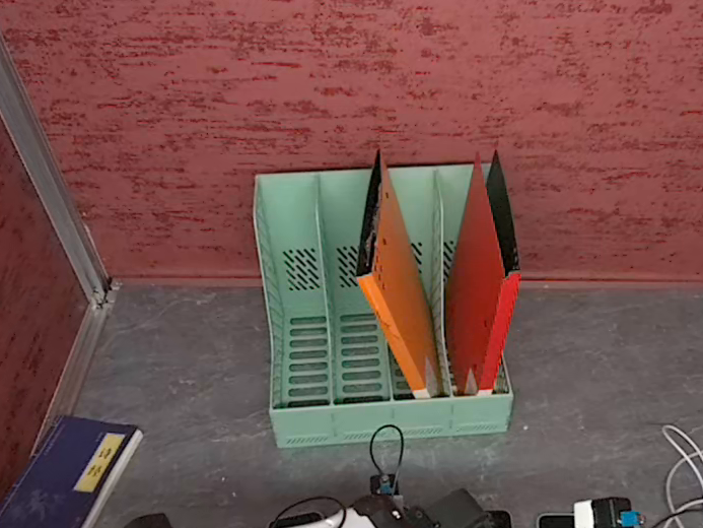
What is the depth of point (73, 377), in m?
1.165
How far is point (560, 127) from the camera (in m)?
1.038
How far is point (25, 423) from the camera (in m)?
1.069
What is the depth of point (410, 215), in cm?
105.9
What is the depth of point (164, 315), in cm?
119.4
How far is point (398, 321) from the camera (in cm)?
87.3
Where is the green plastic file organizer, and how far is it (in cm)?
(334, 376), 111.3 cm
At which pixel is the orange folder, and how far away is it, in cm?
(388, 275), 85.8 cm
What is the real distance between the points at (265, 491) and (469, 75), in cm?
62.1
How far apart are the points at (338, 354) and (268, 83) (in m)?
0.401
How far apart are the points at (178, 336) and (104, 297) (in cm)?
19.0
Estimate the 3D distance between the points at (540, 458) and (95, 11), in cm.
82.1
